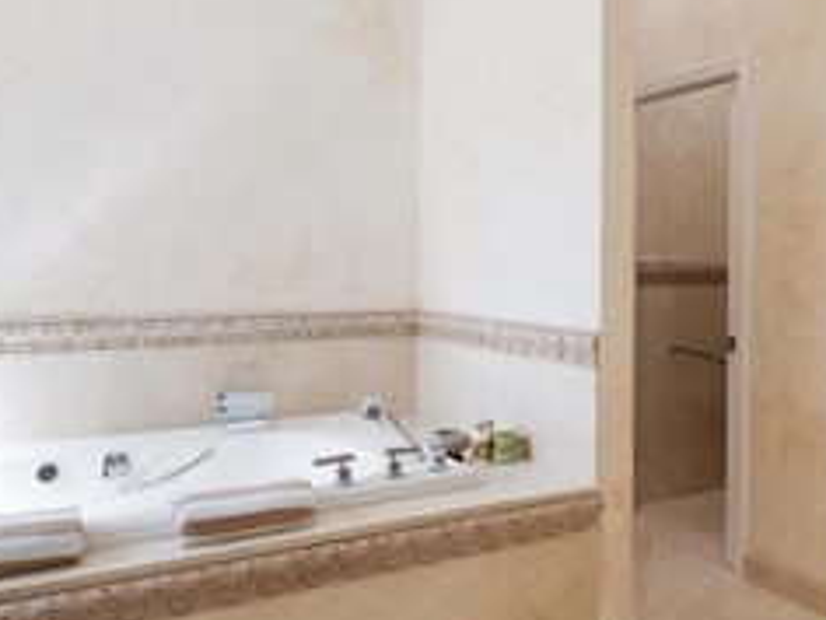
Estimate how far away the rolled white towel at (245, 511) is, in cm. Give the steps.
Edge pixels: (175, 520), (315, 503)
Actual size ≈ 32.3 cm
Size in the image = sqrt((315 - 175)^2 + (520 - 503)^2) = 141 px
Focal length ≈ 790 px
Distance = focal length * actual size / size in the image = 790 * 32.3 / 141 = 181.0 cm
